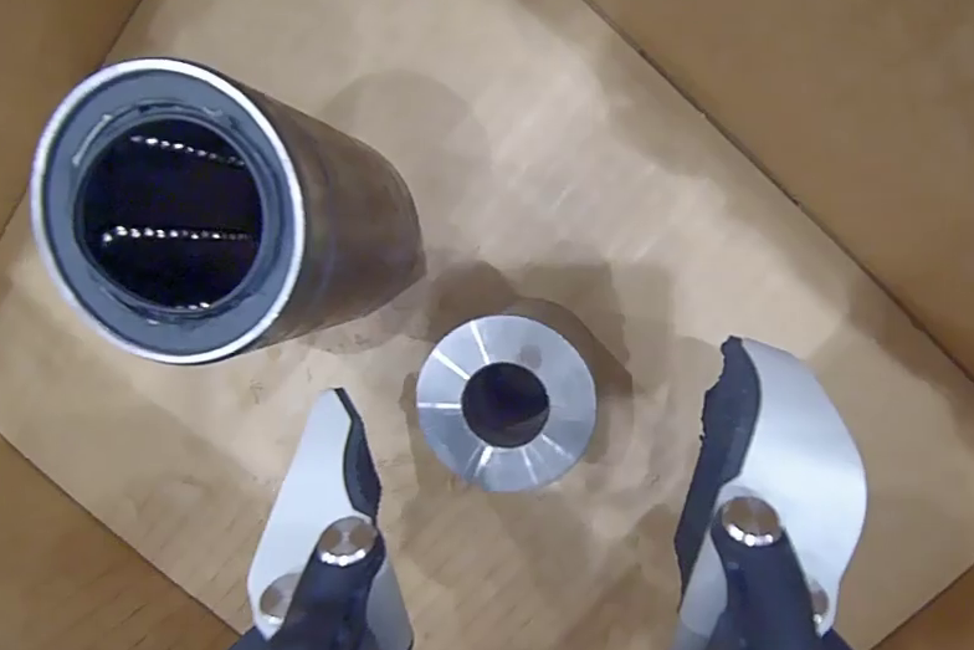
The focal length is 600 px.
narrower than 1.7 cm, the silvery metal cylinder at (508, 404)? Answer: No
